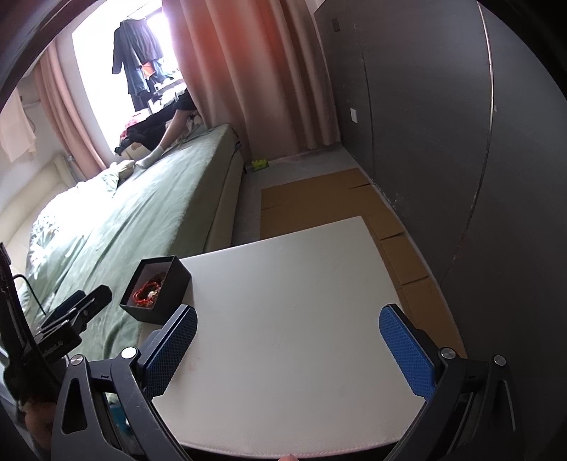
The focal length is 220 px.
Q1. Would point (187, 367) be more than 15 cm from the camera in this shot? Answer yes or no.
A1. Yes.

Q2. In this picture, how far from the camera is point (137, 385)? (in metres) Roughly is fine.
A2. 0.05 m.

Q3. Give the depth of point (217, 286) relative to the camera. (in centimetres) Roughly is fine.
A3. 36 cm.

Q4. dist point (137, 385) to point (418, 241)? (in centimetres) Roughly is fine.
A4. 95 cm.

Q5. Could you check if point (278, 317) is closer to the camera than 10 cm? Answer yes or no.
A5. No.

